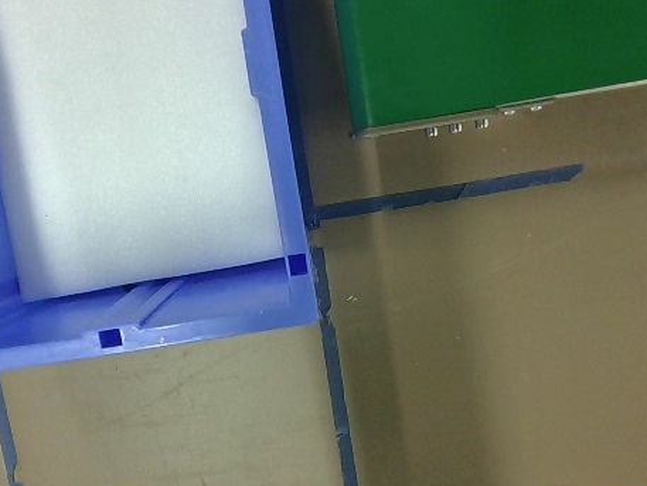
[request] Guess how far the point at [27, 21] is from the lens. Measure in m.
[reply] 0.393 m.
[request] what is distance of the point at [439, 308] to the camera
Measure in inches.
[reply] 17.9 in.
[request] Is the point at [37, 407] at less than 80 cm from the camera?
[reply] Yep.
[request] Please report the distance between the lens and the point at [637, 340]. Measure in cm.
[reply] 46.0 cm.
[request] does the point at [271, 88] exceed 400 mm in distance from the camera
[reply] Nope.
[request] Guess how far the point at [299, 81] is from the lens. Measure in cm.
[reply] 43.5 cm.
